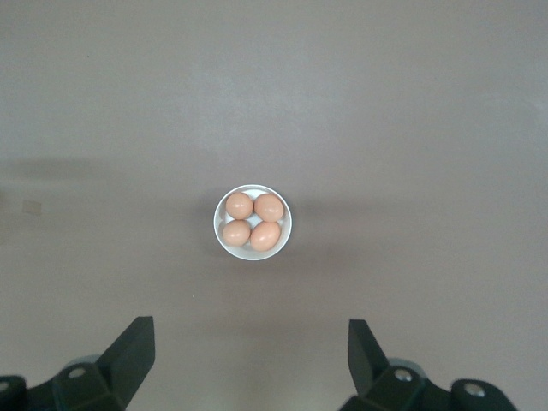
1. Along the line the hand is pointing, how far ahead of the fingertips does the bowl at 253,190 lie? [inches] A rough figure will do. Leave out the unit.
15
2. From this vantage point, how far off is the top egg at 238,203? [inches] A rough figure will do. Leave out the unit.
20
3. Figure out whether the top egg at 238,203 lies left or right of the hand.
left
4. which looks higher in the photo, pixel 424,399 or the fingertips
the fingertips
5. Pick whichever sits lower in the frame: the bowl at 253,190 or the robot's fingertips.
the robot's fingertips
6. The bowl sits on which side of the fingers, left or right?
left
